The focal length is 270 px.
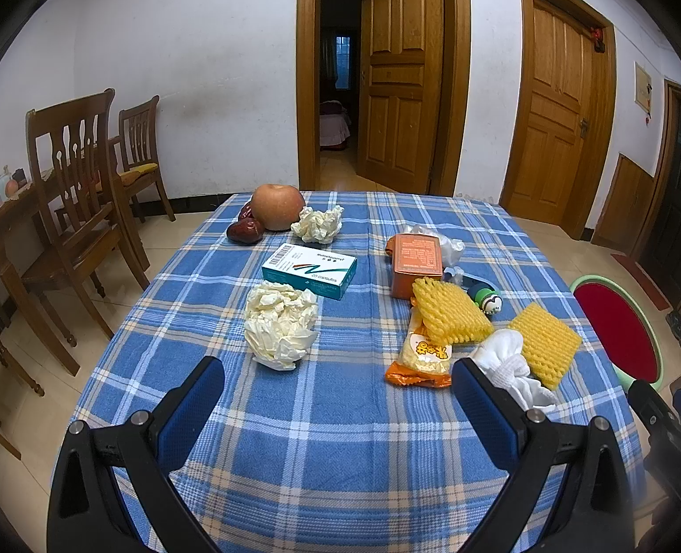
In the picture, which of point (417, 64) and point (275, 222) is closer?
point (275, 222)

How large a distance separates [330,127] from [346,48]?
4.870 ft

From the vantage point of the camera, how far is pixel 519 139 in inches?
50.80

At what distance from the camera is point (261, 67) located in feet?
3.791

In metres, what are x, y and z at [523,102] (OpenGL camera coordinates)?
(1.137, 1.092, -1.134)

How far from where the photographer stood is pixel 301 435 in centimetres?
15.7

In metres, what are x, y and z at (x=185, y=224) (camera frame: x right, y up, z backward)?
(-1.079, 0.364, -1.649)

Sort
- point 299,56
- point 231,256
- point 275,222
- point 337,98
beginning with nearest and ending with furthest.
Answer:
point 231,256 → point 275,222 → point 299,56 → point 337,98

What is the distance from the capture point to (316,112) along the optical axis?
1.434m

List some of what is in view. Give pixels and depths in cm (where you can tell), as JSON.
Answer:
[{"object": "big crumpled paper ball", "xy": [280, 324], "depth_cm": 19.2}, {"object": "table", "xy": [344, 435], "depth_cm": 15.8}, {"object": "orange box", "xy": [415, 265], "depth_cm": 23.6}, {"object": "white cloth", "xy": [507, 369], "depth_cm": 15.2}, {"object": "small green toy", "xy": [487, 298], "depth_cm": 23.4}, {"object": "white plastic bag", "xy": [445, 245]}]

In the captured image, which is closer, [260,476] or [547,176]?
[260,476]

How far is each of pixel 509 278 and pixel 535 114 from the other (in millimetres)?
1941

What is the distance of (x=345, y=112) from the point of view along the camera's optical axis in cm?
323.8

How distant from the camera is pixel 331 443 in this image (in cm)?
15.3

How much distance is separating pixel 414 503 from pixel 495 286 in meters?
0.227

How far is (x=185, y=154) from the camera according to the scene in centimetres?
147.6

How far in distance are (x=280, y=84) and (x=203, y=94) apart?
497 millimetres

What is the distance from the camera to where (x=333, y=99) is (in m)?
3.413
